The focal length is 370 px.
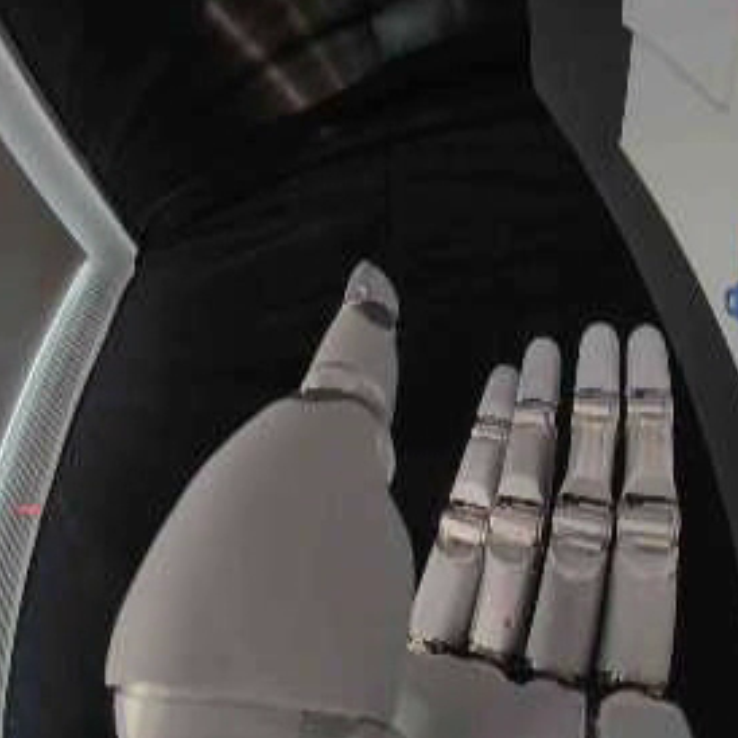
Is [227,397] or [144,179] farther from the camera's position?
[144,179]

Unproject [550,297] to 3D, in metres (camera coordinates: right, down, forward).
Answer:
(0.370, -0.127, 0.694)

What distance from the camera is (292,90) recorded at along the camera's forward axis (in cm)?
107.7

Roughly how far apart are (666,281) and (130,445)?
4.074ft

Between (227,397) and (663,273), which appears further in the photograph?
(227,397)

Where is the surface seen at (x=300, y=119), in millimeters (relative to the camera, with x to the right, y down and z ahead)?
(-235, -680, 1147)

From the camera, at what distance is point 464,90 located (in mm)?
1005

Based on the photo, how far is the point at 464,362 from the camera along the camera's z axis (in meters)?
0.699

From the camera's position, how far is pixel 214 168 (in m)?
1.307

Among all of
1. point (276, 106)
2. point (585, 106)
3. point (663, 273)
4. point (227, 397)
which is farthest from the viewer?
point (276, 106)

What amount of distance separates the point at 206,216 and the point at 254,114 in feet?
1.443

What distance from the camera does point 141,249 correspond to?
1.595 m

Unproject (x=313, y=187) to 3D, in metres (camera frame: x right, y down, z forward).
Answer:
(-0.187, -0.493, 1.188)

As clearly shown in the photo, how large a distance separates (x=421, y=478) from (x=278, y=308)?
0.563 metres

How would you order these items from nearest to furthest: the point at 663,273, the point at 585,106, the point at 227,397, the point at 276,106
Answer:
the point at 663,273
the point at 585,106
the point at 227,397
the point at 276,106

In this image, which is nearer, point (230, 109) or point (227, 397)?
point (227, 397)

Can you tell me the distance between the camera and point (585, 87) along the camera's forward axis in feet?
1.204

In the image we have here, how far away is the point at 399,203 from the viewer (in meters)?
0.991

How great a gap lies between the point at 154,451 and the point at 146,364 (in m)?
0.318

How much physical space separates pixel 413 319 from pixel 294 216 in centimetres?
57.9

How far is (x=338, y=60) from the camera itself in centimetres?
99.8

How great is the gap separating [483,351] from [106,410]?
1232mm

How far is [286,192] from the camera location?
124.0cm
